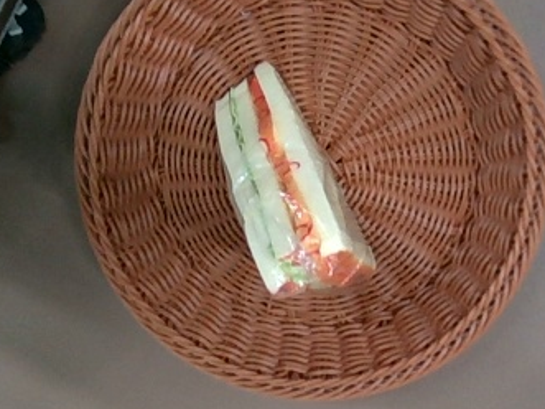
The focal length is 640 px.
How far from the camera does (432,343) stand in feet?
1.30

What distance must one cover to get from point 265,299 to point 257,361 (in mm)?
47

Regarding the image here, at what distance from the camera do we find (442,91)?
40.9 centimetres

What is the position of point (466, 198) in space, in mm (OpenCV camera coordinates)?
(130, -4, 418)

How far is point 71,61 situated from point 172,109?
3.28 inches

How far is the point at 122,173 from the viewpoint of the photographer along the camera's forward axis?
0.43m

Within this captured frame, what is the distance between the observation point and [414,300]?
16.99 inches

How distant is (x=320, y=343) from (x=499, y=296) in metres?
0.13

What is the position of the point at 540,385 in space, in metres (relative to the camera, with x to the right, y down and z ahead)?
(0.197, 0.132, 0.443)

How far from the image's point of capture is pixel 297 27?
41.7 cm

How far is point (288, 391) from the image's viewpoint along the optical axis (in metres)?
0.42

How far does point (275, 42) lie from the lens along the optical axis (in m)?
0.42

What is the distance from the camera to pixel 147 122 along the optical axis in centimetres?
43.9

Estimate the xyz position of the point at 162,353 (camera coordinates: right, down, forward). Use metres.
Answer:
(-0.083, 0.114, 0.491)

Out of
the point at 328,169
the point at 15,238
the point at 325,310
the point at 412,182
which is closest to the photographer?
the point at 328,169

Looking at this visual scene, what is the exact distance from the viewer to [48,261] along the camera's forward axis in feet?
1.62

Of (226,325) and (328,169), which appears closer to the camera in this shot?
(328,169)

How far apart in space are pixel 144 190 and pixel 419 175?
18.6 cm

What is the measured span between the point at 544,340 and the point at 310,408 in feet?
0.59

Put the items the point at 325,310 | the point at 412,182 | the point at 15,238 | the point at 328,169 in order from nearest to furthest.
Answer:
1. the point at 328,169
2. the point at 412,182
3. the point at 325,310
4. the point at 15,238

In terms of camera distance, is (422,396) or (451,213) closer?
(451,213)

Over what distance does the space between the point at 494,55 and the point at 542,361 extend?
0.23 metres
